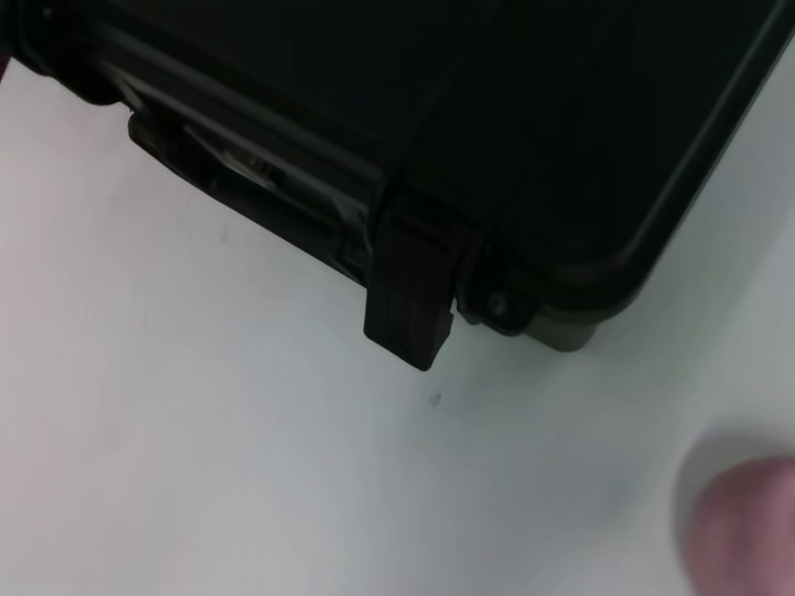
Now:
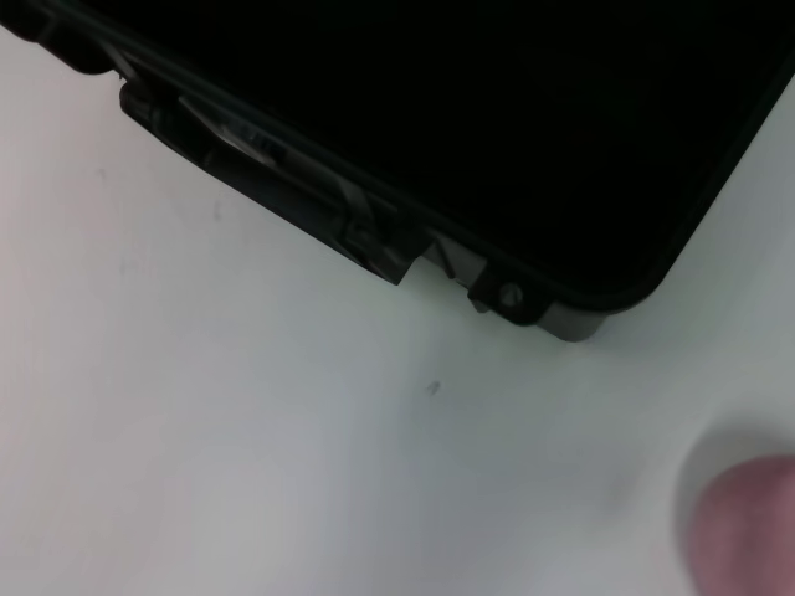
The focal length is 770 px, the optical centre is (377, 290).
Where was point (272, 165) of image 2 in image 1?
[273, 188]
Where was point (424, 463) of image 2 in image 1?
[426, 473]
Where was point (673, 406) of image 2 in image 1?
[668, 412]
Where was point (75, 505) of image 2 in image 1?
[88, 522]
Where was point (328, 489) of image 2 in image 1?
[334, 501]
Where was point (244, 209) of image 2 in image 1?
[248, 231]
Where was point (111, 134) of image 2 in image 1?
[120, 164]
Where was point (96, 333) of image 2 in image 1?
[107, 354]
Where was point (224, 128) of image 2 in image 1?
[227, 154]
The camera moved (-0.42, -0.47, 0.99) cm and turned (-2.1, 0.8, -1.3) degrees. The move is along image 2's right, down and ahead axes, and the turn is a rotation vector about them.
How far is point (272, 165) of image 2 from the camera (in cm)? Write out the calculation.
Match in image 1: (273, 188)
Lens distortion: small
With the camera's turn undone = (273, 188) rotated by (2.1, -0.8, 1.3) degrees = (264, 156)
Parallax in y = 156 - 165 = -9 px, too small to triangulate
Estimated depth ~ 27.3 cm
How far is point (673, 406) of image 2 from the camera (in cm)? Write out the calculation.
Match in image 1: (668, 412)
Lens distortion: small
With the camera's turn undone = (668, 412) rotated by (2.1, -0.8, 1.3) degrees = (652, 389)
Parallax in x = 652 - 673 = -21 px
Pixels from centre = 652 - 377 = 275 px
Depth = (focal length * move right - pixels from centre * move ahead) / parallax = (770 * (-0.42) - 275 * 0.99) / (-21) = (-323.4 - 272.25) / (-21) = -595.65 / (-21) = 28.4 cm
